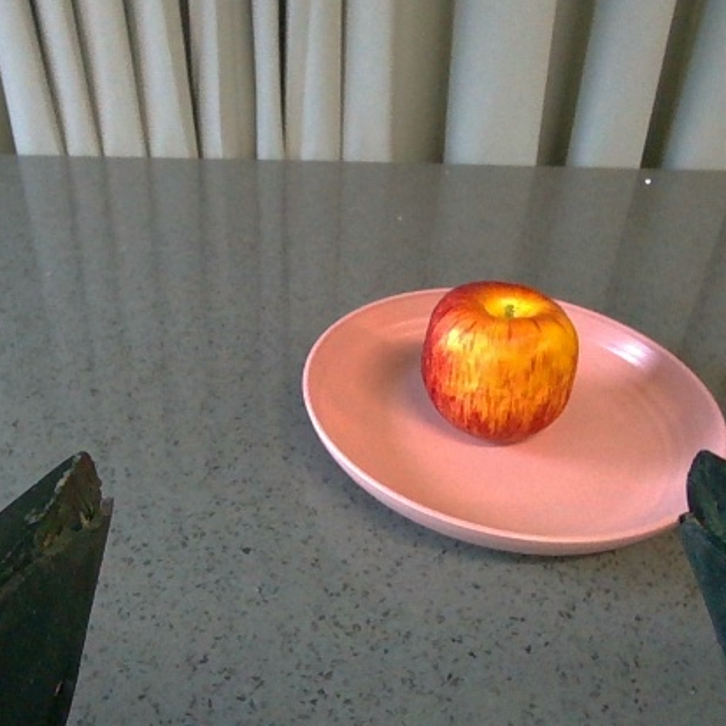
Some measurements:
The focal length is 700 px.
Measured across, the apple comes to 6.8 cm.
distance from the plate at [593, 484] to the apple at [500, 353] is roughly 7.5 cm
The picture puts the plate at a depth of 31.2 cm.
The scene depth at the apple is 30.0 cm.
